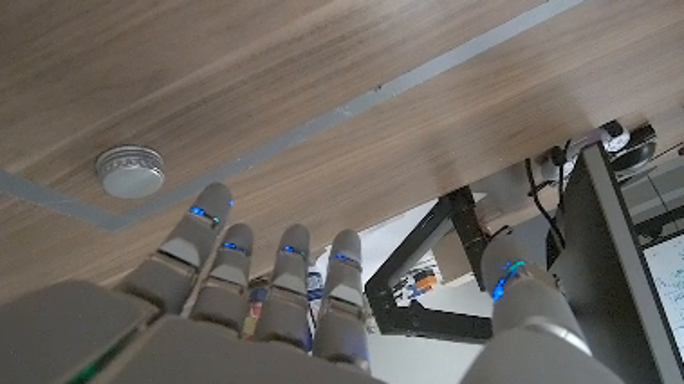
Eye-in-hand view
which farther the point at (423, 107) or the point at (78, 62)	point at (423, 107)
which farther the point at (304, 215) or the point at (152, 208)	point at (304, 215)
which farther the point at (466, 91) or the point at (628, 273)	point at (628, 273)
camera depth of the point at (374, 294) (cm)	70.0
3D dist the point at (628, 273) to the point at (152, 208) (cm)	52.1
direct distance the point at (466, 91)–the point at (423, 107) (cm)	3.8
